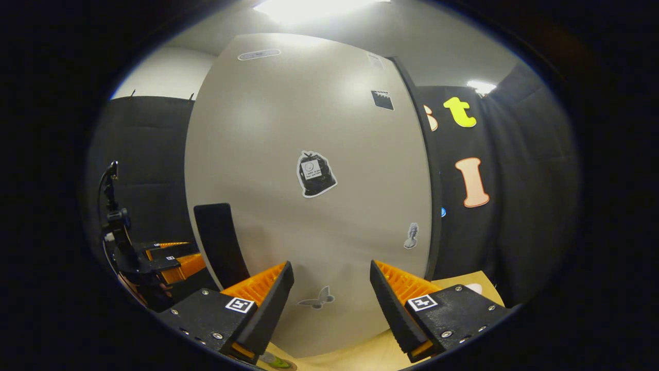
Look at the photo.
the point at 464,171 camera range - 686 mm.
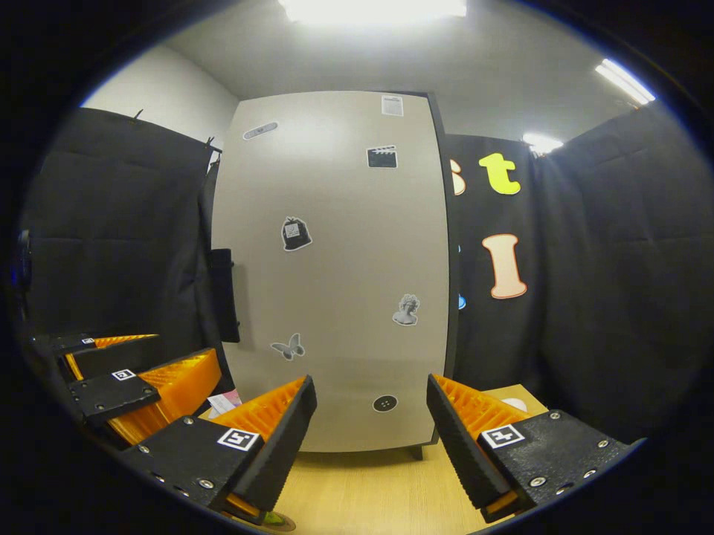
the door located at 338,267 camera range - 239 mm.
